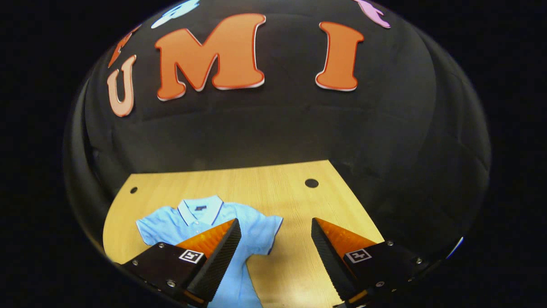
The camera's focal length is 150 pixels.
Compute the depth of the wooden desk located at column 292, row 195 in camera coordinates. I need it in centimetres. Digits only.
45.7
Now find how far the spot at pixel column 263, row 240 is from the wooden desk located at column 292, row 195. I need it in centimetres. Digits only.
19.3
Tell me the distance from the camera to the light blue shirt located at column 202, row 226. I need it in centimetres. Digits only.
33.3
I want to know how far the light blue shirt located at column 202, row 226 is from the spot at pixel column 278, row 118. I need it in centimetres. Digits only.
44.1
